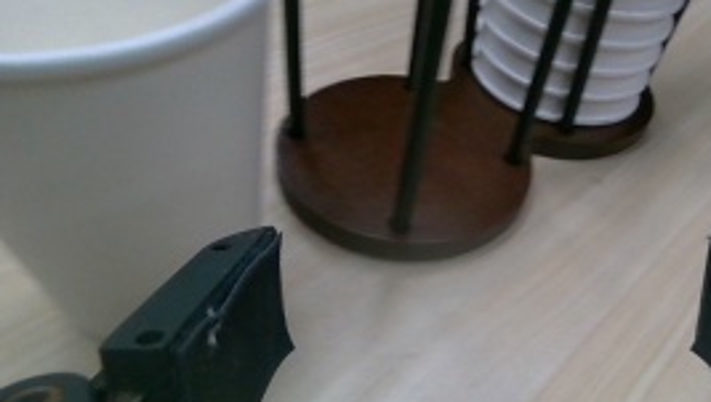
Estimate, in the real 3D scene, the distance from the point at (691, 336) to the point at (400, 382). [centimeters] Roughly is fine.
11 cm
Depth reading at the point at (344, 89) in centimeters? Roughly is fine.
27 cm
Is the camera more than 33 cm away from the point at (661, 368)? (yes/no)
no
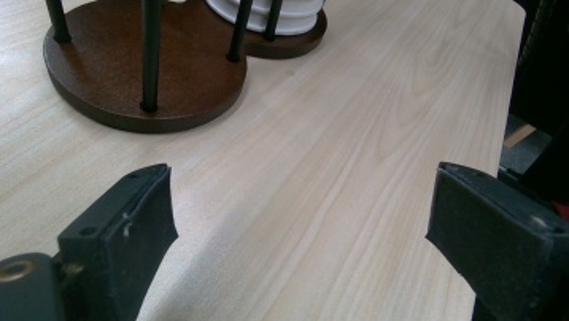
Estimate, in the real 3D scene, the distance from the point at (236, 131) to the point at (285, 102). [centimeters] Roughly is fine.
4 cm
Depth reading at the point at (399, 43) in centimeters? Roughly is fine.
31 cm
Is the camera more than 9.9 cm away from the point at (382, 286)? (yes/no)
yes
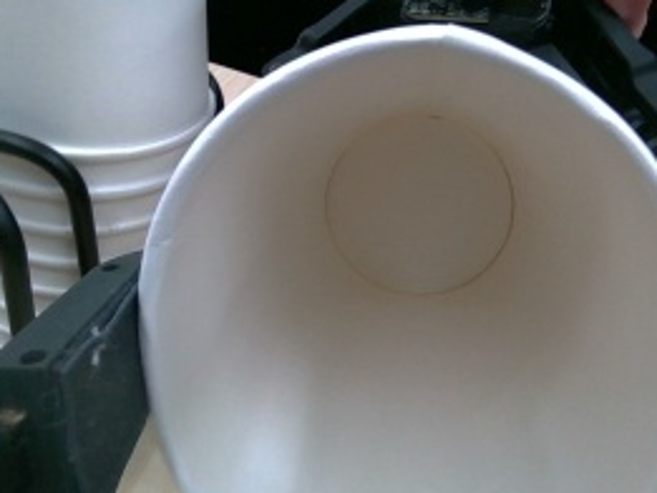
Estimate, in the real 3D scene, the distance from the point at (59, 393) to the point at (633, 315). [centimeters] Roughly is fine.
8 cm
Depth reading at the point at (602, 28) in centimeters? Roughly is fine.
17 cm
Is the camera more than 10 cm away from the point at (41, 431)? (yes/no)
no
